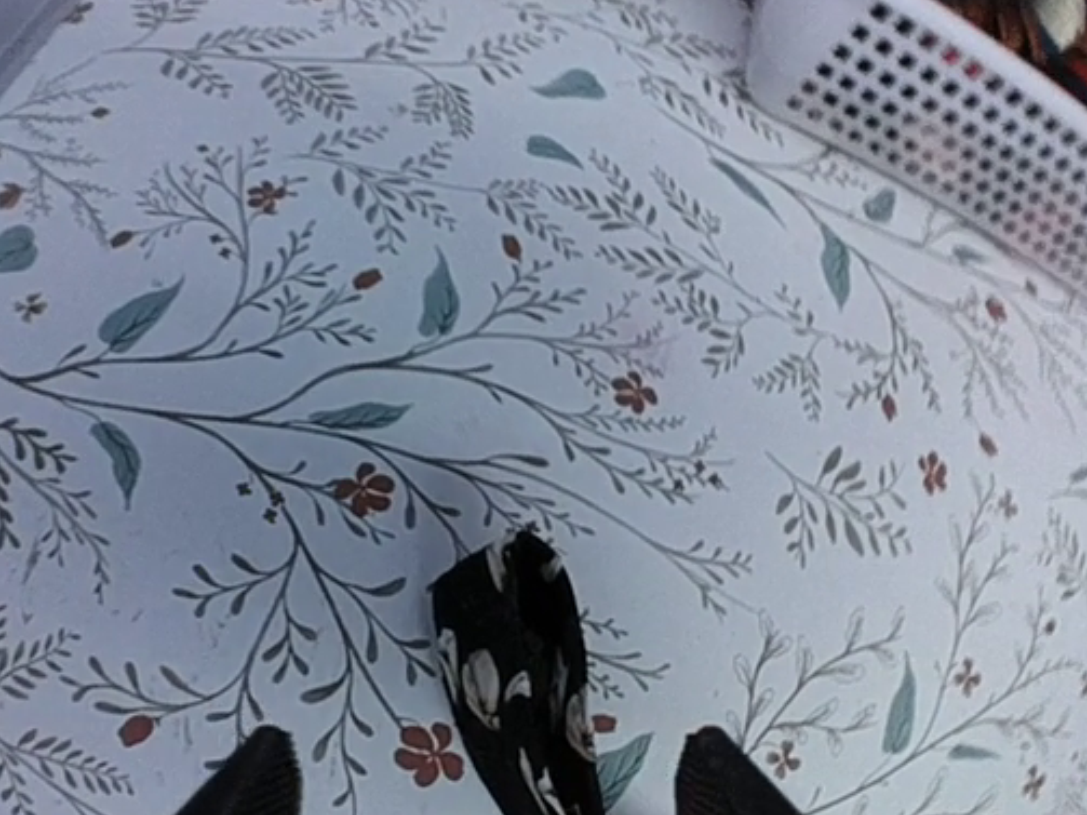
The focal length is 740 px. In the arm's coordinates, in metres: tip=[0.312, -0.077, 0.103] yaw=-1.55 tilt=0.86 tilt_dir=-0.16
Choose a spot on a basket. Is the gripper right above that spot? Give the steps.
Basket: at (861, 61)
Where the gripper would land: (412, 725)
Offset right in the image: about 0.153 m
Offset up in the image: about 0.219 m
Image right, in the arm's axes = (cos(yaw), sin(yaw)) = (cos(-1.55), sin(-1.55)) = (0.021, -1.000)
Image up, in the arm's axes = (-sin(yaw), cos(yaw)) = (1.000, 0.021)
Move = offset right * image right + offset up * image up = 0.153 * (0.021, -1.000) + 0.219 * (1.000, 0.021) = (0.222, -0.148) m
New position = tip + move = (0.312, -0.077) + (0.222, -0.148) = (0.534, -0.225) m
Distance to move = sqrt(0.222^2 + (-0.148)^2) = 0.267 m
Lined up (within 0.02 m)? 0.267 >= 0.02, so no
